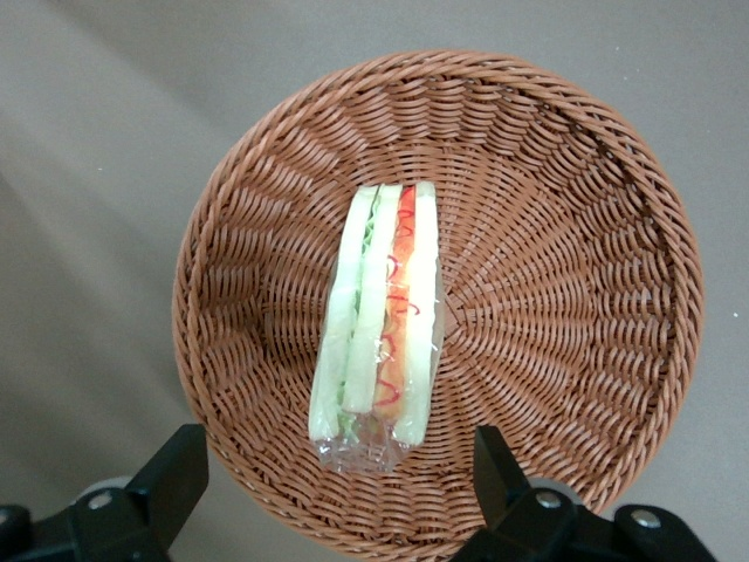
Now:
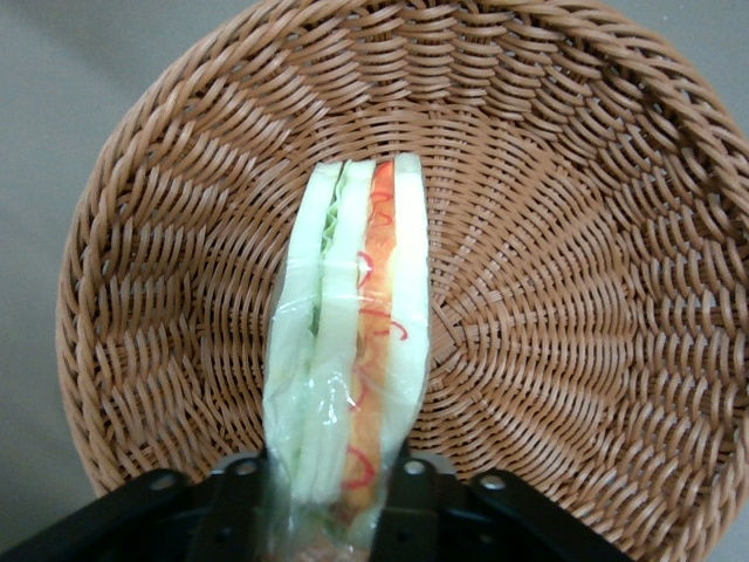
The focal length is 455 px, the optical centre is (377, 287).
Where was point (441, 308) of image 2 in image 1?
[448, 295]
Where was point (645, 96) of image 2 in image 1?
[600, 147]
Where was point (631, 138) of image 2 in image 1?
[591, 174]
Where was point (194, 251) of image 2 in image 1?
[264, 247]
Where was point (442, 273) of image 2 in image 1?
[450, 269]
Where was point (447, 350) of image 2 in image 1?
[452, 327]
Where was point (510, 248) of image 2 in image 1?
[501, 252]
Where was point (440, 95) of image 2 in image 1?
[452, 135]
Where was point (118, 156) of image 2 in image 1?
[223, 180]
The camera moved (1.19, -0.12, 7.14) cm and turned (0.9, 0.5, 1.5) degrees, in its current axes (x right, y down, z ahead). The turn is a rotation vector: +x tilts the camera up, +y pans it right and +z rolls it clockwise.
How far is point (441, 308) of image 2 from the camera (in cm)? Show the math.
Same point in image 1: (448, 295)
Lens distortion: small
With the camera's turn undone = (448, 295) rotated by (-0.9, -0.5, -1.5) degrees = (444, 300)
Disparity in y = 300 - 308 = -8 px, too small to triangulate
Depth ≈ 22.0 cm
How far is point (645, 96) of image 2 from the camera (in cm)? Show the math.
Same point in image 1: (600, 147)
Lens distortion: small
With the camera's turn undone = (600, 147) rotated by (-0.9, -0.5, -1.5) degrees = (590, 150)
Disparity in x = 590 - 645 = -55 px
Pixels from centre = 590 - 377 = 213 px
Depth = (focal length · move right - pixels from centre · move ahead) / disparity = (455 · 1.19 - 213 · 7.14) / (-55) = (541.45 - 1520.82) / (-55) = -979.37 / (-55) = 17.8 cm
